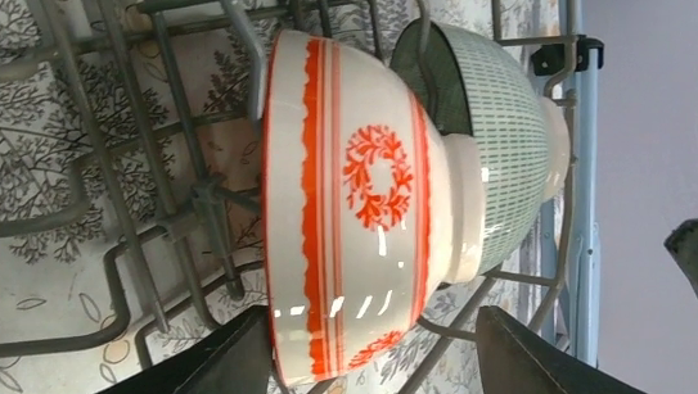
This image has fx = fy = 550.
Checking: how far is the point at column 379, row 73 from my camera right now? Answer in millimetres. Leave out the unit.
149
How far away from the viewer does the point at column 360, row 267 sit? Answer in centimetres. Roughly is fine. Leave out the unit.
14
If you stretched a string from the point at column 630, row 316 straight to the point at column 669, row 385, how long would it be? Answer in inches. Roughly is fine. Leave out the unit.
4
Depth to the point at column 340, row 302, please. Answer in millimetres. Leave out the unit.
138
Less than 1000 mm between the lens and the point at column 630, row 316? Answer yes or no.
yes
